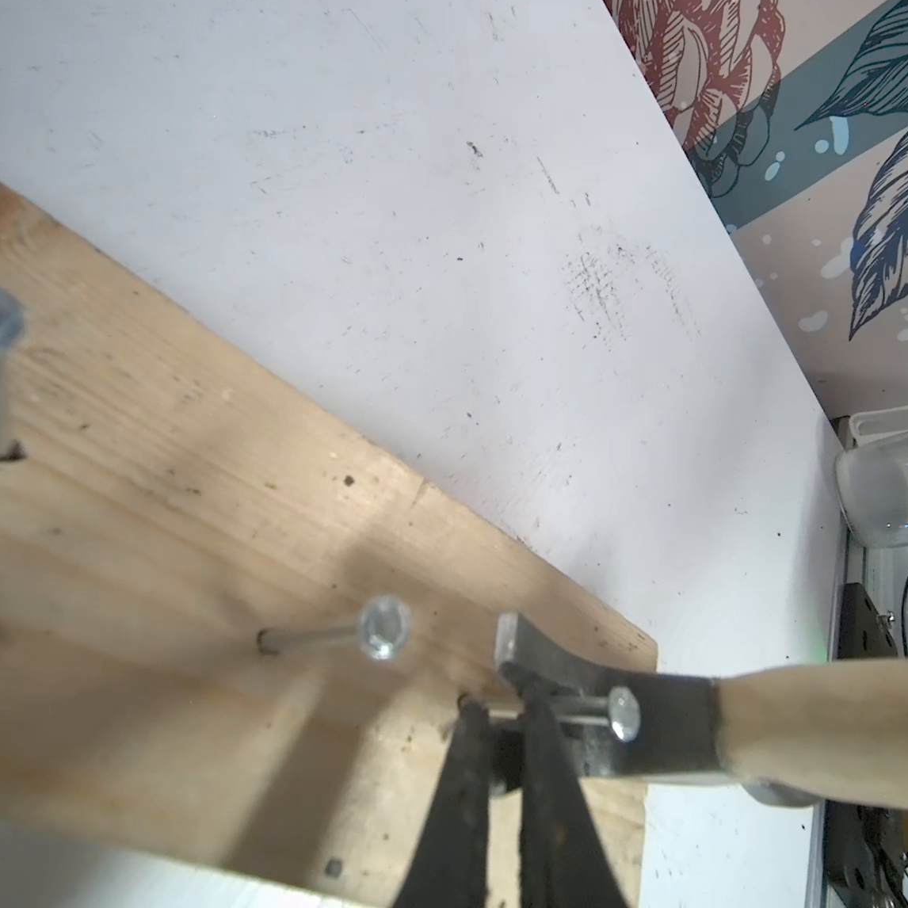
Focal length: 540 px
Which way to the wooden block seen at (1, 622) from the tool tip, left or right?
left
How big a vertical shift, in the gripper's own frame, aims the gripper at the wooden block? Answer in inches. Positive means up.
+1.2
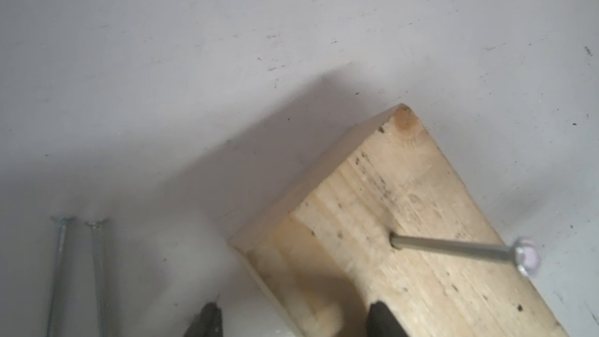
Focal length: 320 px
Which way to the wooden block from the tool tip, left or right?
right
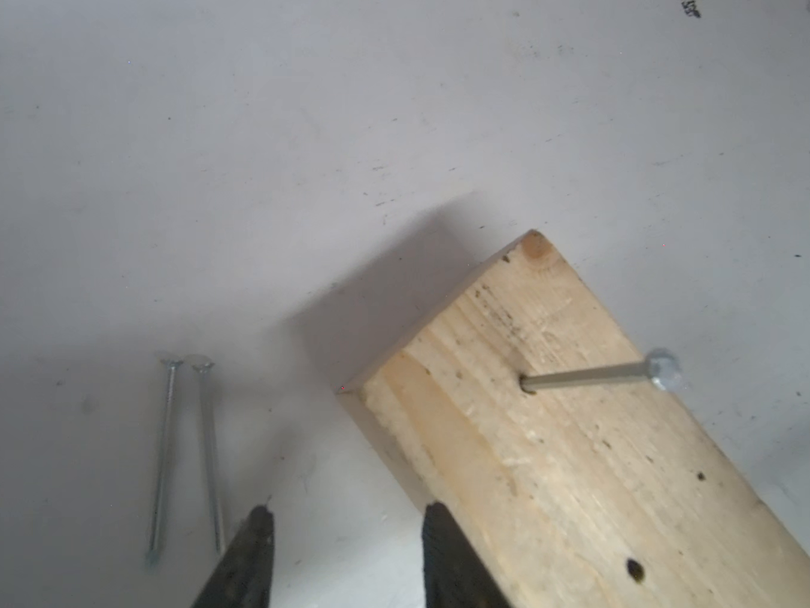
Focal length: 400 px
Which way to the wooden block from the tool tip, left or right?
right
